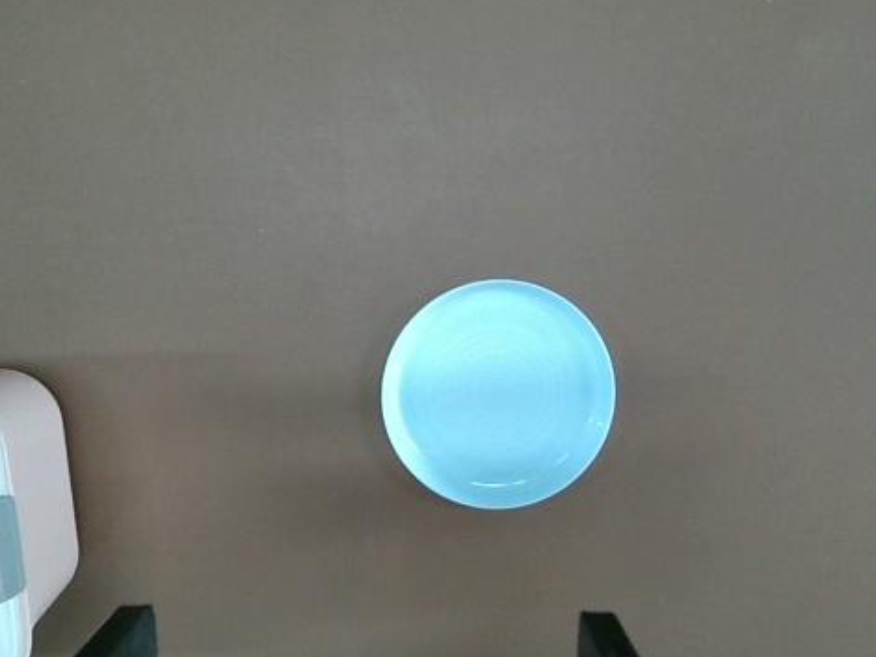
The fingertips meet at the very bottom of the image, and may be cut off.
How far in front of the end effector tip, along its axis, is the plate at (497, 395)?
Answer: 16.4 inches
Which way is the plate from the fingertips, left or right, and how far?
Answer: right 3.0 inches
